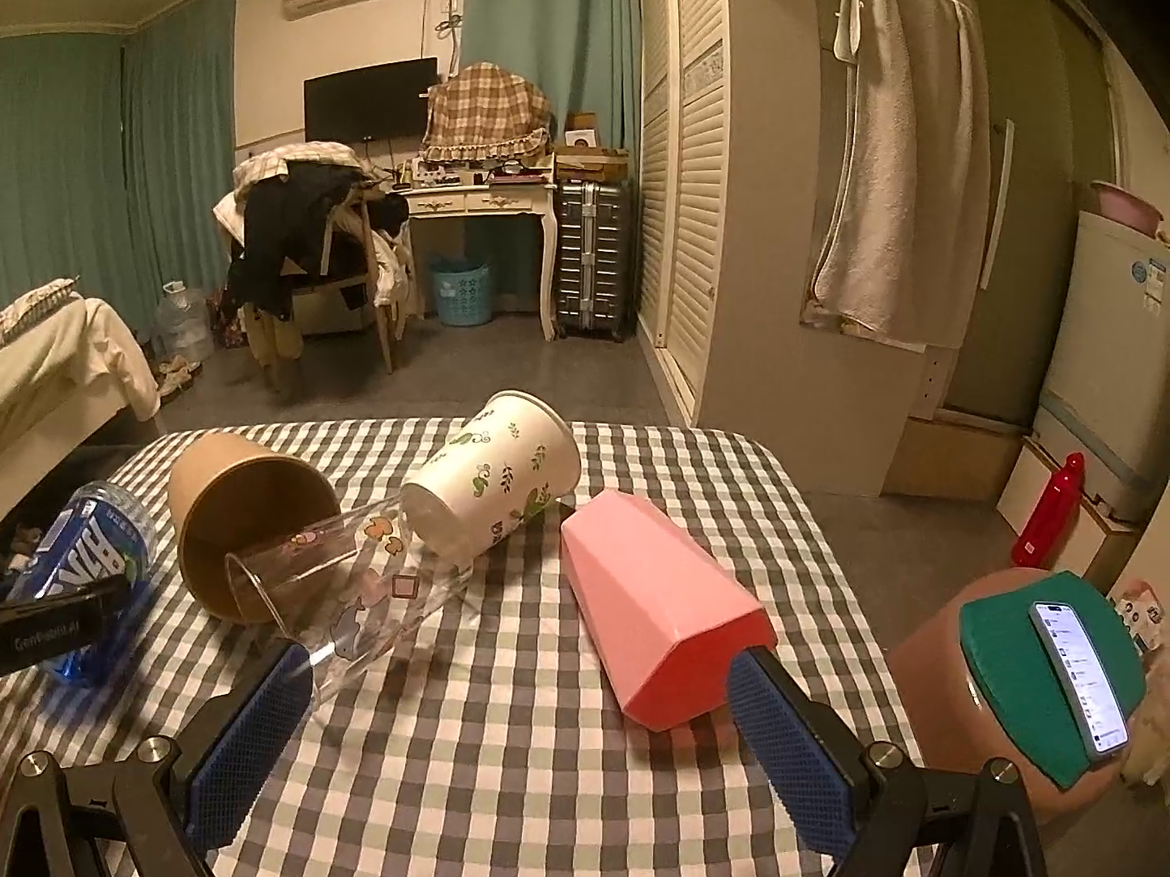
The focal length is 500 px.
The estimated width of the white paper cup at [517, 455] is 2 inches.
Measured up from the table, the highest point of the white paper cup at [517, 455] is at 3 inches.
